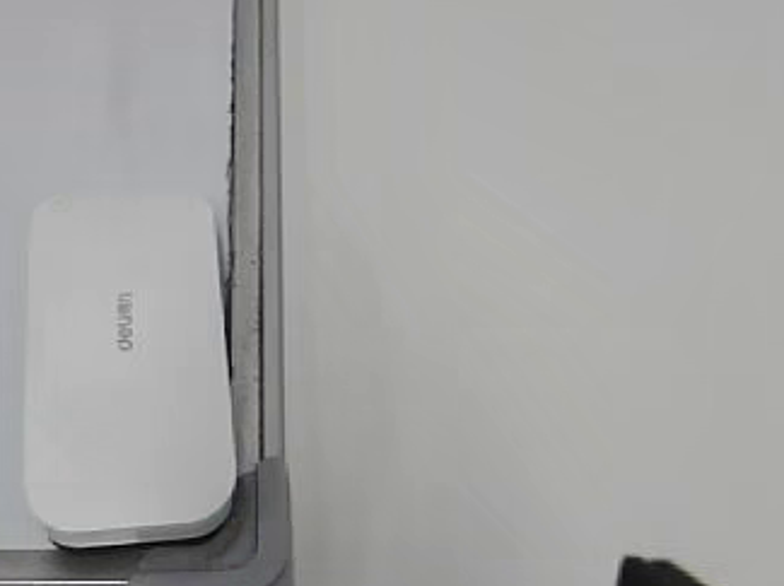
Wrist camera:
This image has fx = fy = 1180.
- est. distance the eraser @ column 126, row 367 to the blackboard @ column 256, row 104 (millimeters): 140
- the eraser measured width (millimeters): 63
- closest between the blackboard and the eraser: eraser
